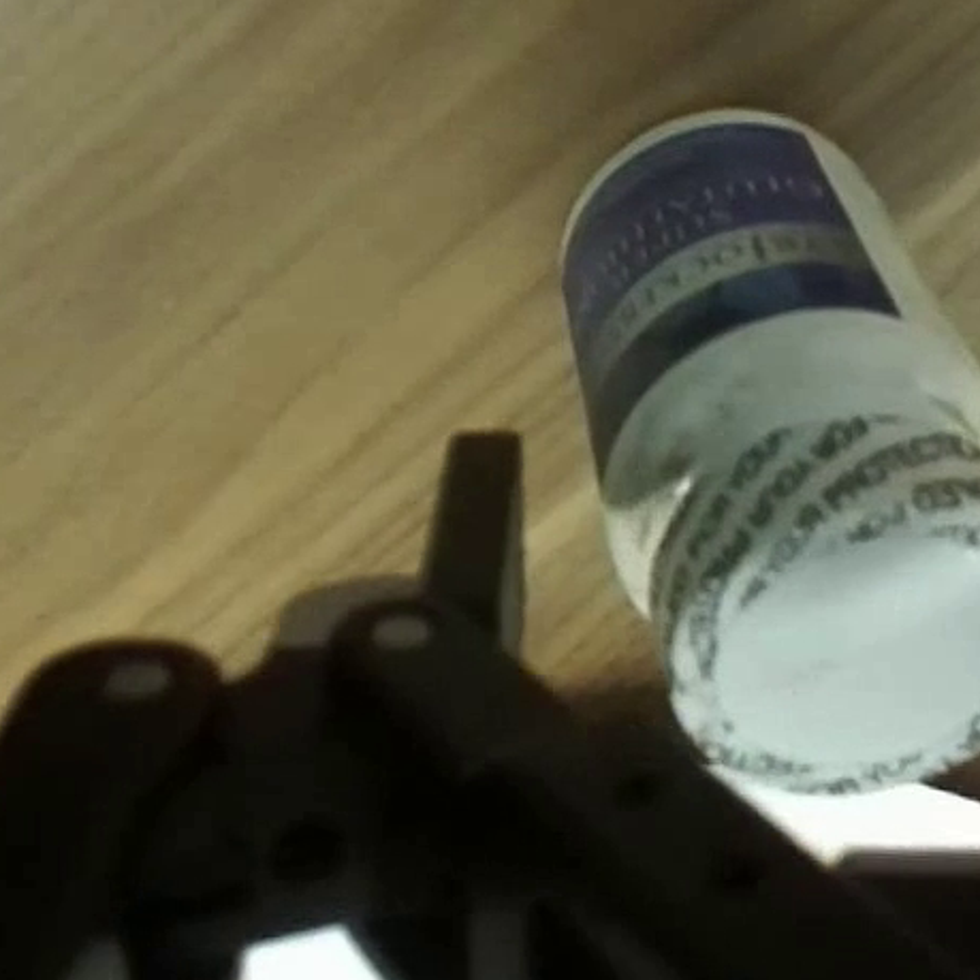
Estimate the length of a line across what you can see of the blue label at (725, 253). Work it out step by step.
True size ≈ 3.6 cm
Edge pixels: (573, 335), (835, 196)
Size in pixels = sqrt((835 - 573)^2 + (335 - 196)^2) = 297 px
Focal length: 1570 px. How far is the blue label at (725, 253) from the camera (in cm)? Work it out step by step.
Distance from the camera = focal length * true size / size in pixels = 1570 * 3.6 / 297 = 19.0 cm
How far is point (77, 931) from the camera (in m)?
0.09
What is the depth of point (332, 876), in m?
0.12
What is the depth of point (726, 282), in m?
0.17
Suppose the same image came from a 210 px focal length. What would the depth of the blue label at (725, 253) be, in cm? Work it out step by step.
Distance from the camera = focal length * true size / size in pixels = 210 * 3.6 / 297 = 2.5 cm
